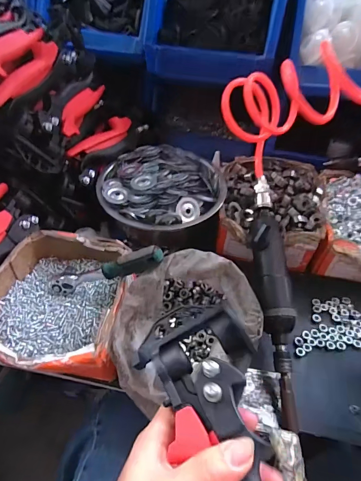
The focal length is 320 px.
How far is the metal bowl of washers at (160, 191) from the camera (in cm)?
48.7
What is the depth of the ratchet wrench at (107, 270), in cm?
37.1
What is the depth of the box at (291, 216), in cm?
48.0
